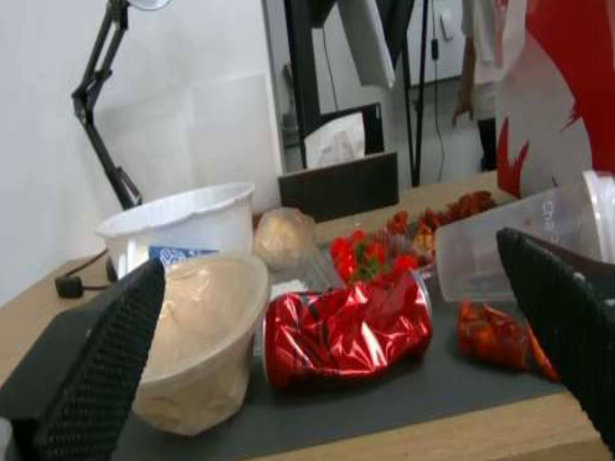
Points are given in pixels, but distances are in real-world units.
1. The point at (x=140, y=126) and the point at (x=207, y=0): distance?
241 mm
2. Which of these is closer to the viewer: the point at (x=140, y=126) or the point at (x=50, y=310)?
The point at (x=50, y=310)
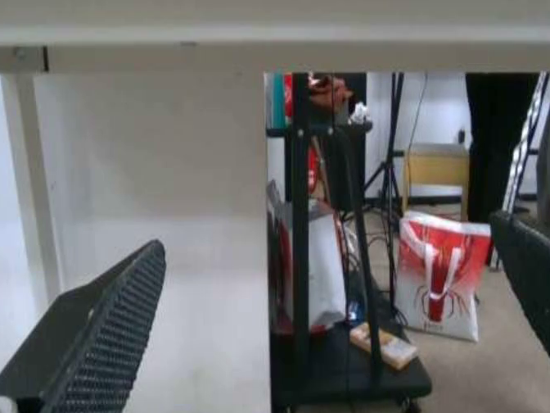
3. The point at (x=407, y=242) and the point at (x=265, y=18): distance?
1223 mm
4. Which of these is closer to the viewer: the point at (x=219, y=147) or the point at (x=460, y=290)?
The point at (x=219, y=147)
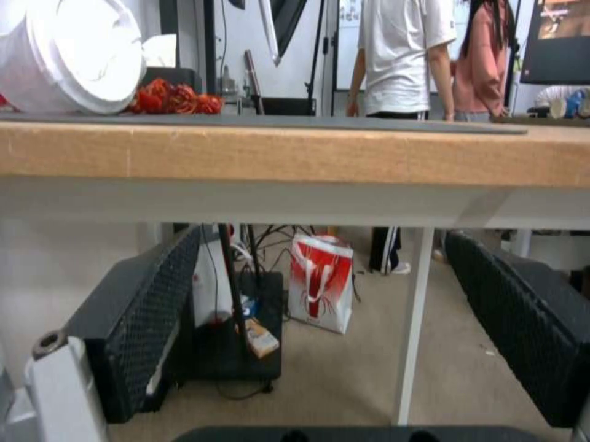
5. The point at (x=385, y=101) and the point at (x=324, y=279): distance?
827 mm
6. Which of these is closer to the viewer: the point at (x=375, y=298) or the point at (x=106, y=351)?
The point at (x=106, y=351)
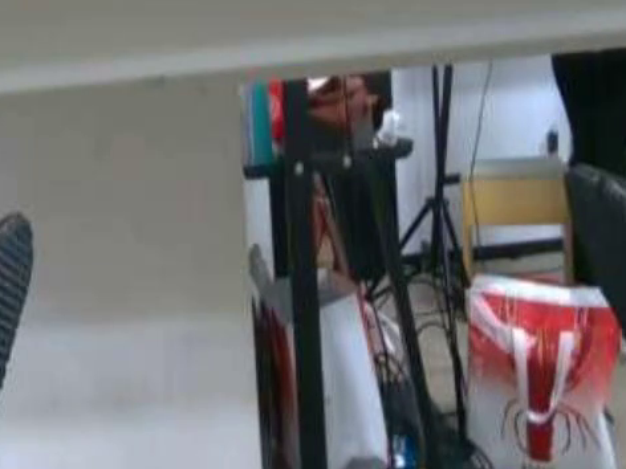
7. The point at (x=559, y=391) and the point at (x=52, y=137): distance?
1047 mm
